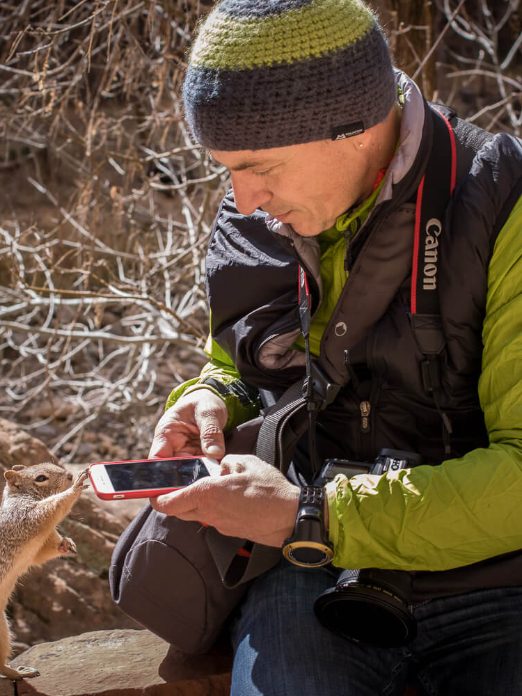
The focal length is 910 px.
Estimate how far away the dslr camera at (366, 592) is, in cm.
180.4
